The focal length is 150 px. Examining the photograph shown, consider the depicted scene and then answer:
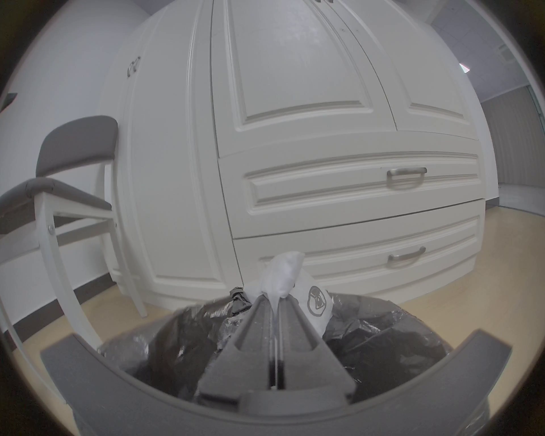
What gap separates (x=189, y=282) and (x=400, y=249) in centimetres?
55.6

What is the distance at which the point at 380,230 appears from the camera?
0.883 ft

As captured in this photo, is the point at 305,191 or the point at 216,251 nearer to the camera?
the point at 305,191

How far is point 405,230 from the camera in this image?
25.8cm

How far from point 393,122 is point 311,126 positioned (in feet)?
0.625

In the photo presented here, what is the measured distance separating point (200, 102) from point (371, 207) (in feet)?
1.504

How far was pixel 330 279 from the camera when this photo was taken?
0.305 meters

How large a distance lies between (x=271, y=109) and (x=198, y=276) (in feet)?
1.462

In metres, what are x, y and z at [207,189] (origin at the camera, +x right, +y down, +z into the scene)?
(-0.146, -0.066, 0.312)

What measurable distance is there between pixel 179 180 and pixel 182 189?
0.081ft

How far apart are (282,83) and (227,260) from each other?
42.0 cm

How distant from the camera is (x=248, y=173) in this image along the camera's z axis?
0.958ft

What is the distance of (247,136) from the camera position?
280 millimetres

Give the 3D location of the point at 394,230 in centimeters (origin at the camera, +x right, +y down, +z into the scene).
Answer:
(26.5, 2.5, 26.3)

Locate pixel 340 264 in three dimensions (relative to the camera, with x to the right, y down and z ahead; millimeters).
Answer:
(149, 100, 295)

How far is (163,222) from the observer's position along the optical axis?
1.148ft

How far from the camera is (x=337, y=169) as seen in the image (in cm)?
26.4

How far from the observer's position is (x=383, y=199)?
0.844 ft

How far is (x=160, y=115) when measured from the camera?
30.1 centimetres

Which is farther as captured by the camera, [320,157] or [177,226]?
[177,226]

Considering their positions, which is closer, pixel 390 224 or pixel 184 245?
pixel 390 224
